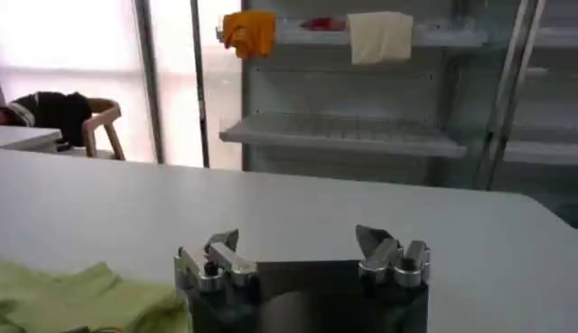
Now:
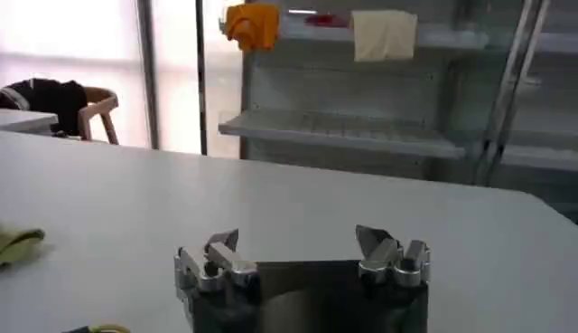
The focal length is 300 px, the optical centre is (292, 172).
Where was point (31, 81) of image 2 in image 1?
[36, 95]
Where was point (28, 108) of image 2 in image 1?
[33, 121]
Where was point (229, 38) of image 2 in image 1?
[227, 46]
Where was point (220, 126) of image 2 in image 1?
[221, 133]
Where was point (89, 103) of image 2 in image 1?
[93, 114]
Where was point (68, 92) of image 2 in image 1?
[72, 104]
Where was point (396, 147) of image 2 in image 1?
[396, 149]
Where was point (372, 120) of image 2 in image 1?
[372, 121]
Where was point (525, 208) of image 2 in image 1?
[524, 210]
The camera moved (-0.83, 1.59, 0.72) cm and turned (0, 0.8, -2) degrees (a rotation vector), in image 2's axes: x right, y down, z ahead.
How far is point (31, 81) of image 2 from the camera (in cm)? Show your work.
Same point in image 1: (36, 95)
Lens distortion: small
Corrected for the turn = (36, 95) rotated by (0, -0.8, 2) degrees = (32, 85)
Shift in y = 85 − 81 = 4 px, too small to triangulate
Depth ≈ 162.8 cm
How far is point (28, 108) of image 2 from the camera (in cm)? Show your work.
Same point in image 1: (33, 121)
Lens distortion: small
Corrected for the turn = (33, 121) rotated by (0, -0.8, 2) degrees = (28, 111)
Shift in y = 111 − 108 = 3 px, too small to triangulate
Depth ≈ 155.9 cm
